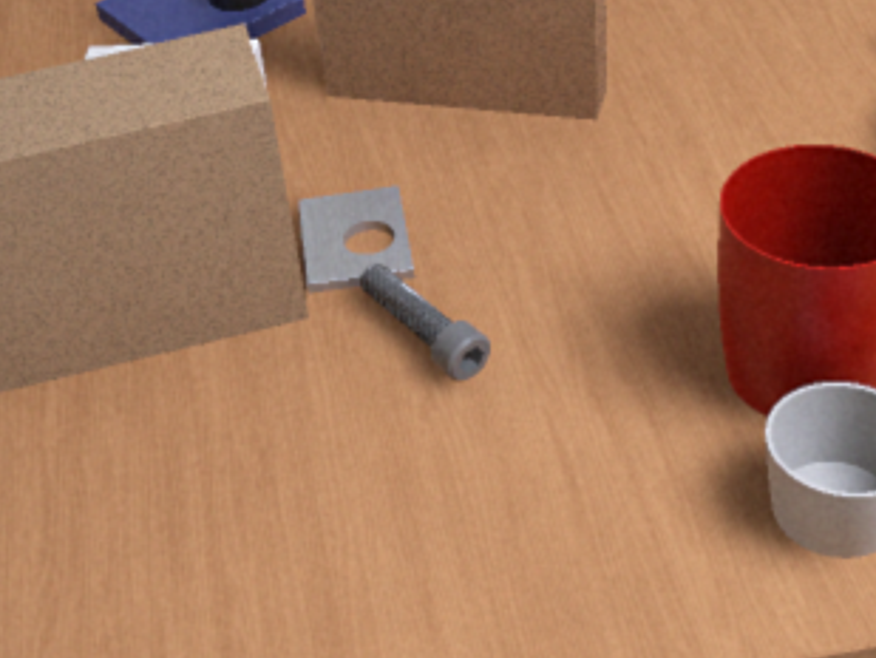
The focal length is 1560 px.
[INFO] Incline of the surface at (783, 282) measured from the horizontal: 90°
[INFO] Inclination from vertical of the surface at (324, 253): 90°
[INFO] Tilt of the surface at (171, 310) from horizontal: 90°
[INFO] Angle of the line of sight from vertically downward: 47°
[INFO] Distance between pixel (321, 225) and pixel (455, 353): 166 mm
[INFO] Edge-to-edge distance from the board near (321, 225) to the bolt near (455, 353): 7 mm
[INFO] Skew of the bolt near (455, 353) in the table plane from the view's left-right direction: 52°
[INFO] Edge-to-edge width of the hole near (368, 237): 33 mm
